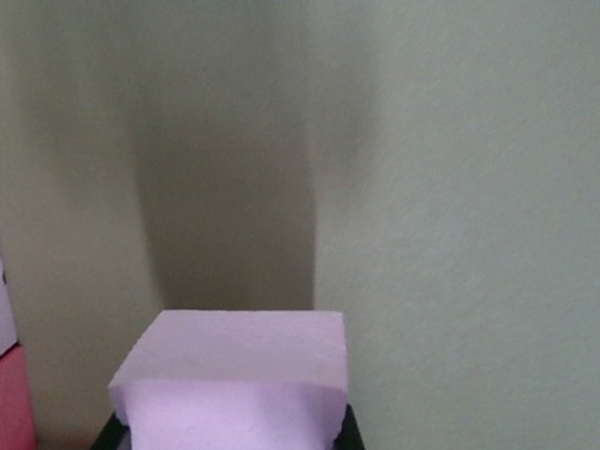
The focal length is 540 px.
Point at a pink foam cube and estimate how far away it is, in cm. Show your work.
Position in the image: (229, 397)
Opposite edges: (132, 440), (332, 440)
Apparent size = 332 − 132 = 200 px
Physical size ≈ 5.2 cm
Depth = focal length × physical size ÷ apparent size = 540 × 5.2 ÷ 200 = 14.0 cm
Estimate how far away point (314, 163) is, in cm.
22.1
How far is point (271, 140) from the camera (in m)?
0.220
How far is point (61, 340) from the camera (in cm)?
26.0
